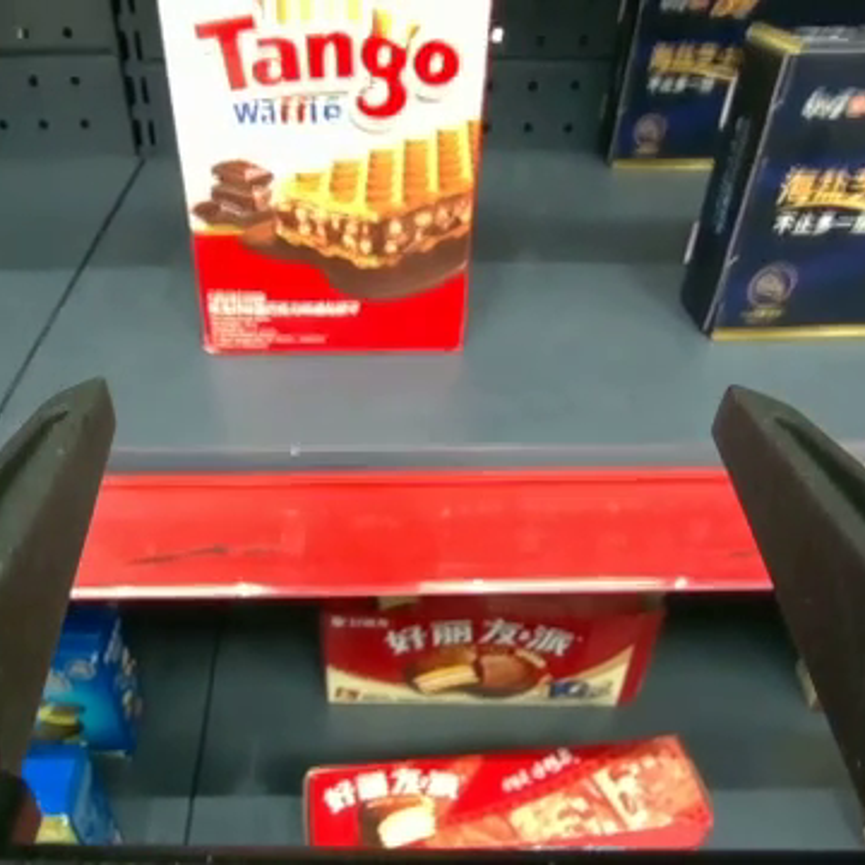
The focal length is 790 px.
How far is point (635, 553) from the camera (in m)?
0.248
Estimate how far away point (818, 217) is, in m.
0.272
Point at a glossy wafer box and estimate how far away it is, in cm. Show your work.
Position in the image: (616, 796)
Opposite edges: (306, 792), (705, 792)
Span in pixels = 705 - 306 = 399 px
True span ~ 23.5 cm
Distance = focal length * true span / span in pixels = 790 * 23.5 / 399 = 46.5 cm
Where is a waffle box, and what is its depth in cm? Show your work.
Position in the image: (327, 87)
Opposite edges: (183, 176), (474, 176)
Span in pixels = 474 - 183 = 291 px
True span ~ 9.4 cm
Distance = focal length * true span / span in pixels = 790 * 9.4 / 291 = 25.5 cm
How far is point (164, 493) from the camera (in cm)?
24.4
